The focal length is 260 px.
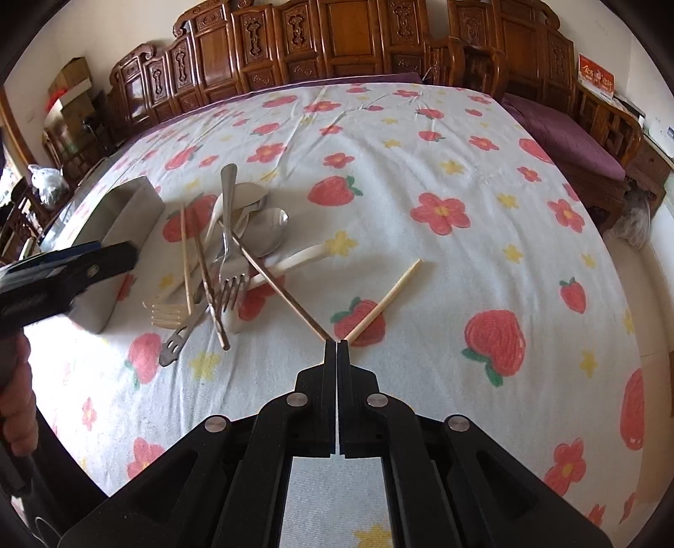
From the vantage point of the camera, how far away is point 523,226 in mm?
199

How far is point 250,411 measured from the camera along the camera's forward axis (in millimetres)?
148

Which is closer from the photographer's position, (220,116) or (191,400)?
(191,400)

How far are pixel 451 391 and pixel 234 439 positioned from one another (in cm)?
12.7

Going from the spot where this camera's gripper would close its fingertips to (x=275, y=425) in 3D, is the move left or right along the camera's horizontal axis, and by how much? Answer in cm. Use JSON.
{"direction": "left", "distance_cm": 1.9}

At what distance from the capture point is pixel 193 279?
21.1 centimetres

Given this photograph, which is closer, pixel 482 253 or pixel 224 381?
pixel 224 381

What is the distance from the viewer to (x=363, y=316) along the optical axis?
17.4cm

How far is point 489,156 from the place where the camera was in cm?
26.6

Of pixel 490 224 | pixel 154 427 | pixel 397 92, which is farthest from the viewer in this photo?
pixel 397 92

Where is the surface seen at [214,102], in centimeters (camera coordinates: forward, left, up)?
(105.3, 66.5, 100.1)

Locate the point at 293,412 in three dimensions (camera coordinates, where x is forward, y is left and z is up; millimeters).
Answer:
(78, 14, -43)

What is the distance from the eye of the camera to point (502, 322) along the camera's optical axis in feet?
0.51

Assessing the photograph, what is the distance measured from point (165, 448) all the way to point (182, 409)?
3.8cm

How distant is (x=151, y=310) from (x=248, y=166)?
8.62 inches

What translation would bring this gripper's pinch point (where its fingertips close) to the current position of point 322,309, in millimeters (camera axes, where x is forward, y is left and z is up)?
(52, 11, 19)

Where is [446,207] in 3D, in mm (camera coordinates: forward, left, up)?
(220, -104, 72)

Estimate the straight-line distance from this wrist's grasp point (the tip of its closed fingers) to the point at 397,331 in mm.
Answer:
54

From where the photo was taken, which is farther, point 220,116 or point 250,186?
point 220,116

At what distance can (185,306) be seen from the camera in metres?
0.19

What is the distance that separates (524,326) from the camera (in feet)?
0.49

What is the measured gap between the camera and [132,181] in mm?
264

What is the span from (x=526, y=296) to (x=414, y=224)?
0.370ft

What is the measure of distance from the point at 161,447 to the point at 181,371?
0.216 feet

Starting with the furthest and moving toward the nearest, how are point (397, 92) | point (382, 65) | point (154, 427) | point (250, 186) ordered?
point (382, 65), point (397, 92), point (250, 186), point (154, 427)

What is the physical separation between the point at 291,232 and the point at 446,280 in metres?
0.14

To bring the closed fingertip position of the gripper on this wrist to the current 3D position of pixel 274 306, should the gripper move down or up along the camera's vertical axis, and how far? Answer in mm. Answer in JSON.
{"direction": "up", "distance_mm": 20}
